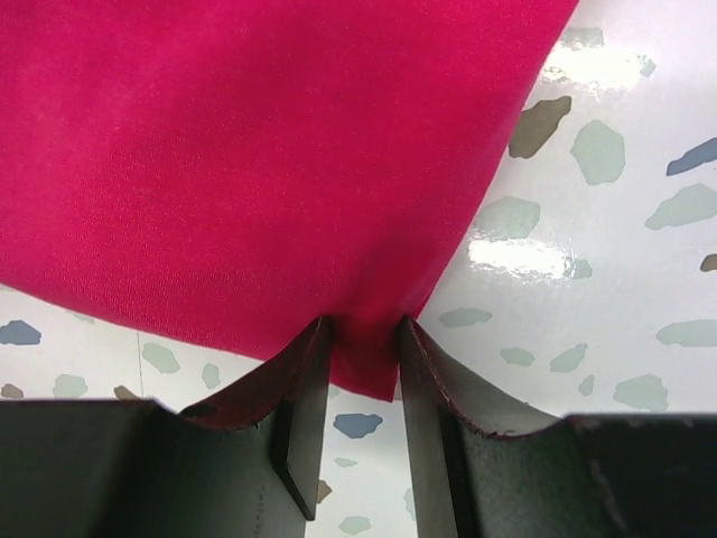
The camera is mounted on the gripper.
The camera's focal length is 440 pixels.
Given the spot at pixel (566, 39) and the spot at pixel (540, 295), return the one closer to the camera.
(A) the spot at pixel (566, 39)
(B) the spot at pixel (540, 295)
(A)
